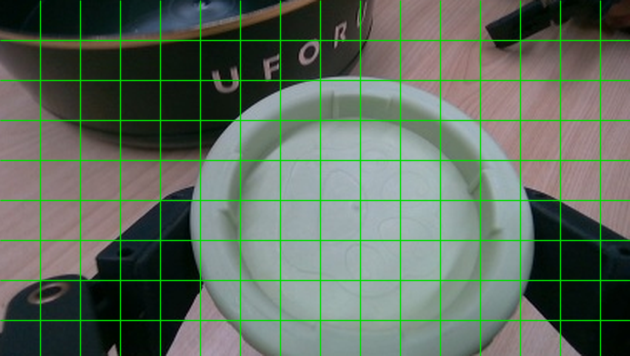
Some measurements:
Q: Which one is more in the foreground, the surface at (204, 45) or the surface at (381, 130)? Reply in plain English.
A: The closer one is the surface at (381, 130).
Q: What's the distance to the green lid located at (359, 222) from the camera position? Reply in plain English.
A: It's roughly 8.2 centimetres from the lens.
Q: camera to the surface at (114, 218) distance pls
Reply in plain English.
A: 19.6 centimetres, roughly.
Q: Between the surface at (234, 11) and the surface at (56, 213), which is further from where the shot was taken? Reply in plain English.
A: The surface at (234, 11) is the farther one.
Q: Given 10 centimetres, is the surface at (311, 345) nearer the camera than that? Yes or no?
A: yes
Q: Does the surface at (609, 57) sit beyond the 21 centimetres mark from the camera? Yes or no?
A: yes
